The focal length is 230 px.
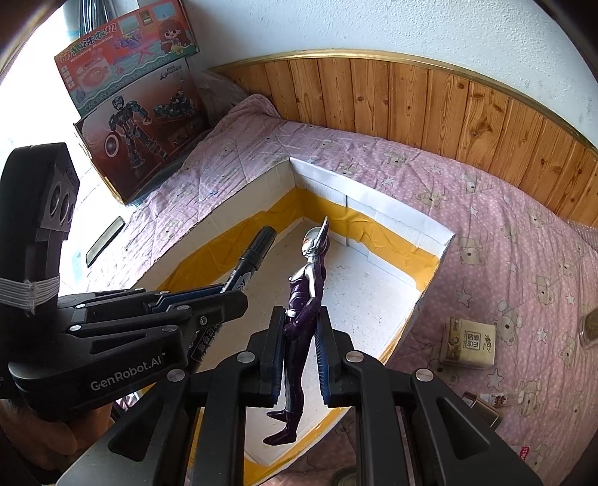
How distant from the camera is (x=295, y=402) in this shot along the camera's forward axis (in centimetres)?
10.0

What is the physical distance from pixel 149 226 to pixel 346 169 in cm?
46.8

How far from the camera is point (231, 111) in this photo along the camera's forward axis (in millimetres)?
609

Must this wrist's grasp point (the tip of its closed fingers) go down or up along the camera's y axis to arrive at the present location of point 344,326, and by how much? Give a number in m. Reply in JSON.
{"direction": "down", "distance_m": 0.052}

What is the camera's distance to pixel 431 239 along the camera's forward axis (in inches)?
8.03

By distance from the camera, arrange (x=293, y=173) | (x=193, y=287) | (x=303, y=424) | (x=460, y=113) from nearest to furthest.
(x=303, y=424), (x=193, y=287), (x=293, y=173), (x=460, y=113)

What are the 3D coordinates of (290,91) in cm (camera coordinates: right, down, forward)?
(-2.5, -47.1, 55.0)

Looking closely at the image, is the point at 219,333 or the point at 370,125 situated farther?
the point at 370,125

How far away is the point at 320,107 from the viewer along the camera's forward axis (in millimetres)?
545

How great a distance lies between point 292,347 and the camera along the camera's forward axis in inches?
3.97

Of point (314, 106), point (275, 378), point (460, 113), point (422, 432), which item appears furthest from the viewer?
point (314, 106)

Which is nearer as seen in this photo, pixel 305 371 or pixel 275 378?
pixel 275 378

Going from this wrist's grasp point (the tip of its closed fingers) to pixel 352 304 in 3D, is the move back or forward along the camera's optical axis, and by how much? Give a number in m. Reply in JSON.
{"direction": "forward", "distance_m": 0.155}

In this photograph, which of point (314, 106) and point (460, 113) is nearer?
point (460, 113)

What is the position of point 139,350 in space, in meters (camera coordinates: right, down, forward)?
(-0.059, 0.036, 0.065)

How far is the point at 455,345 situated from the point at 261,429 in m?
0.24

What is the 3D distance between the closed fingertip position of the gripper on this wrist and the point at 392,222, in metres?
0.16

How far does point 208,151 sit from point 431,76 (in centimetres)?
61.2

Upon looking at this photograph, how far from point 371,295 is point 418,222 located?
0.12 metres

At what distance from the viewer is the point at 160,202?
0.50 m

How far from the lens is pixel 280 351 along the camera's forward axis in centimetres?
8.8

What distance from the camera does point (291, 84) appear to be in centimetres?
52.7

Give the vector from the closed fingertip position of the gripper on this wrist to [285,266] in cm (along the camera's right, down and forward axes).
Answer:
(-2.0, -1.8, 20.5)

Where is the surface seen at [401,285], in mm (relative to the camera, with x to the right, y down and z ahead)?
(138, 42, 285)

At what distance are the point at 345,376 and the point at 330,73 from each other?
620mm

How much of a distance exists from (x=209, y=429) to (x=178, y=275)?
0.24 meters

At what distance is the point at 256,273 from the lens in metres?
0.34
